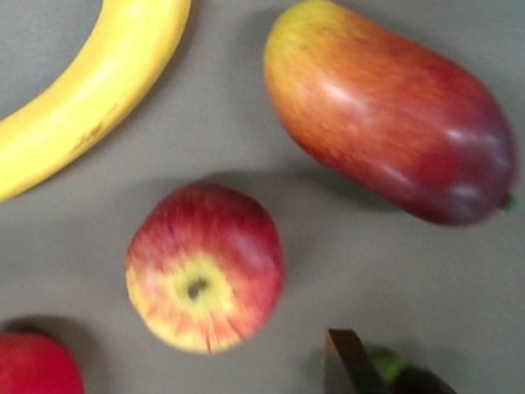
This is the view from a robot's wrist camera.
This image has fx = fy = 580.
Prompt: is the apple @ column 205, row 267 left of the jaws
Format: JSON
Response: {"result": false}

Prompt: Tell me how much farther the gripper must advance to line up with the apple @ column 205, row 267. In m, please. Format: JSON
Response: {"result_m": 0.075}

